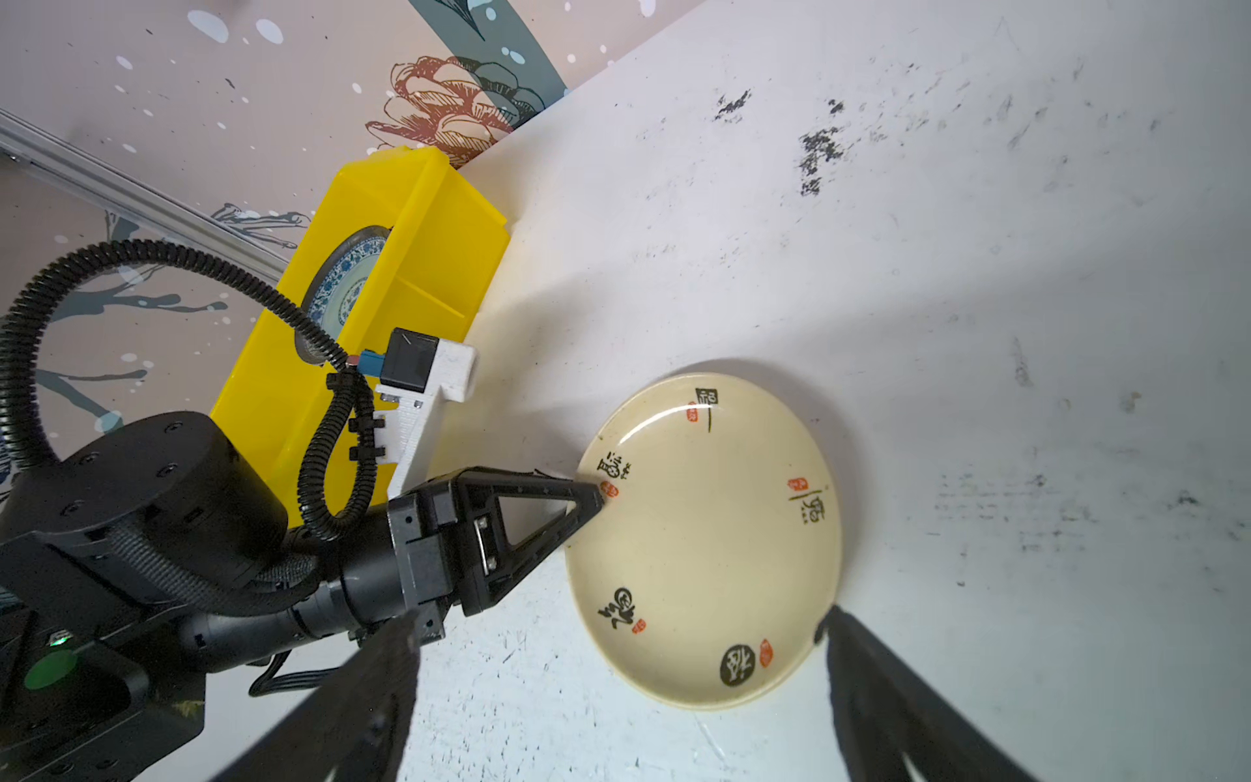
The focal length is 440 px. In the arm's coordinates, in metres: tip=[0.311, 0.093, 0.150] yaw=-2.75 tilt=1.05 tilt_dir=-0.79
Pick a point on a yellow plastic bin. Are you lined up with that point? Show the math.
Yellow plastic bin: at (432, 270)
Where the gripper would land, going straight down: (790, 633)
Error right in the image ≈ -0.242 m
Error up in the image ≈ 0.257 m
Image right, in the arm's axes = (cos(yaw), sin(yaw)) = (cos(-2.75), sin(-2.75)) = (-0.924, -0.382)
Image up, in the arm's axes = (-sin(yaw), cos(yaw)) = (0.382, -0.924)
Move = error right · image right + error up · image up = -0.242 · (-0.924, -0.382) + 0.257 · (0.382, -0.924) = (0.322, -0.145) m
Goal = tip + move = (0.311, 0.093) + (0.322, -0.145) = (0.633, -0.052) m
Length of the move = √(0.322² + (-0.145)²) = 0.353 m
Lined up (within 0.02 m)? 0.353 ≥ 0.02, so no
